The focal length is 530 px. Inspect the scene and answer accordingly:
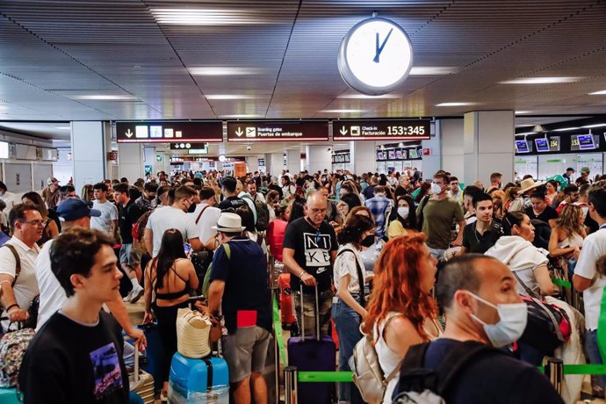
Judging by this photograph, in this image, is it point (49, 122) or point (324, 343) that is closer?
point (324, 343)

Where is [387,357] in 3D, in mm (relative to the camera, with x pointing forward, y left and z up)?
(2664, -430, -786)

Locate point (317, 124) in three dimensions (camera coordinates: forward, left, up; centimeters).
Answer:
(1595, -44, 236)

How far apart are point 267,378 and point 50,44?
16.3 feet

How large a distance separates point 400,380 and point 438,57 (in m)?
6.92

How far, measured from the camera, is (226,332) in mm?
4582

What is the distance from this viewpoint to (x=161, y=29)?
6.10 m

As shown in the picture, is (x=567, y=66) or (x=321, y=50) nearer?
(x=321, y=50)

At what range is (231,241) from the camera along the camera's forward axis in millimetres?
4641

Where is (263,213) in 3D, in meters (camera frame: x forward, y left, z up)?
(9.34, 0.71, -0.21)

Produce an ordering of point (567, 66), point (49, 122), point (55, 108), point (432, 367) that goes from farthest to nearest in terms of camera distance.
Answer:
1. point (49, 122)
2. point (55, 108)
3. point (567, 66)
4. point (432, 367)

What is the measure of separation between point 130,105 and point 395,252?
37.4 ft

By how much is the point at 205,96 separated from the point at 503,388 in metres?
10.8

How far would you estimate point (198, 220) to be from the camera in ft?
23.2

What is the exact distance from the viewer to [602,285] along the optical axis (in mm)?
3934

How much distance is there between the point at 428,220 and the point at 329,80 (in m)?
3.59

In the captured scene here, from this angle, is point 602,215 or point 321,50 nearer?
point 602,215

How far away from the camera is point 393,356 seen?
8.66ft

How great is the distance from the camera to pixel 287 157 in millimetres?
39281

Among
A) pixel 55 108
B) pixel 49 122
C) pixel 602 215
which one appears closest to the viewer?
pixel 602 215

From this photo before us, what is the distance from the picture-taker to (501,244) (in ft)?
14.9

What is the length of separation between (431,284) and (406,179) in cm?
1014

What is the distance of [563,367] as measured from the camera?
334cm
